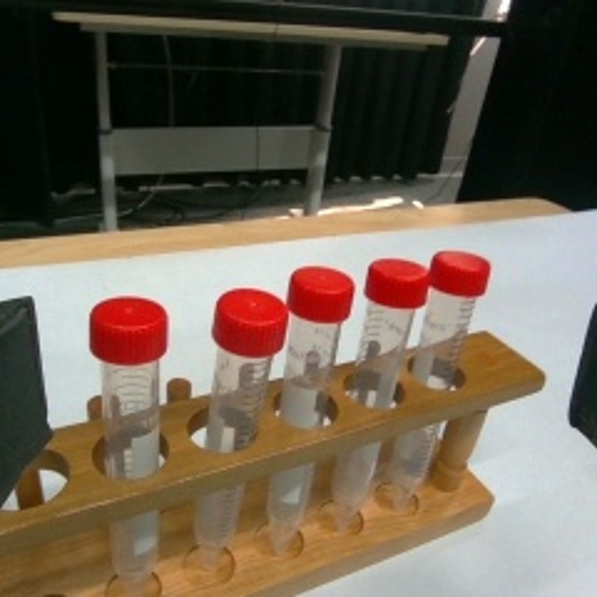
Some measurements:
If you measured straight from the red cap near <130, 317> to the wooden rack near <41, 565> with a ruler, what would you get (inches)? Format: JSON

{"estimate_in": 4.9}

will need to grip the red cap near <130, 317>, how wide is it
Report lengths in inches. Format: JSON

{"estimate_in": 0.8}

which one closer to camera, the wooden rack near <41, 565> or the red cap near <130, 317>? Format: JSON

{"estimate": "red cap"}

